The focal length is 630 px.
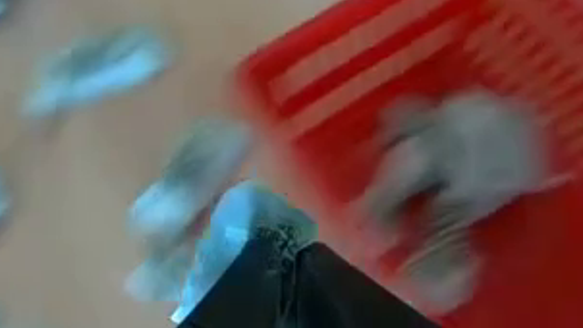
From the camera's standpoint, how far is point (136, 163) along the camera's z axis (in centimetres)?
25.4

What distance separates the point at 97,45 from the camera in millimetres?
276

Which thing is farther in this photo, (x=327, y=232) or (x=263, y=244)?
(x=327, y=232)

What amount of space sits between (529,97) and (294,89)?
93 mm

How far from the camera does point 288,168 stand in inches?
9.84

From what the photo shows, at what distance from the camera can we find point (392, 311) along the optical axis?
3.13 inches

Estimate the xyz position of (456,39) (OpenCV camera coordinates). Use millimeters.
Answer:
(65, -50, 257)

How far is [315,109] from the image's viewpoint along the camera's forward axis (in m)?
0.239

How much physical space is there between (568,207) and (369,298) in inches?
6.96

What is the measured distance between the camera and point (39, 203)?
24.9 centimetres

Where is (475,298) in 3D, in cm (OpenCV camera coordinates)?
(6.3, 4.7, 22.4)

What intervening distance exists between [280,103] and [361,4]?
0.044 metres

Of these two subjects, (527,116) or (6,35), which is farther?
(6,35)

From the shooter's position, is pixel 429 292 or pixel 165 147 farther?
pixel 165 147

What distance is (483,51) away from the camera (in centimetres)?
25.8

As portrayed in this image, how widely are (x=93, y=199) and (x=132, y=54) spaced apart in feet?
0.222

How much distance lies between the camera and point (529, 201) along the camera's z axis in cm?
23.8
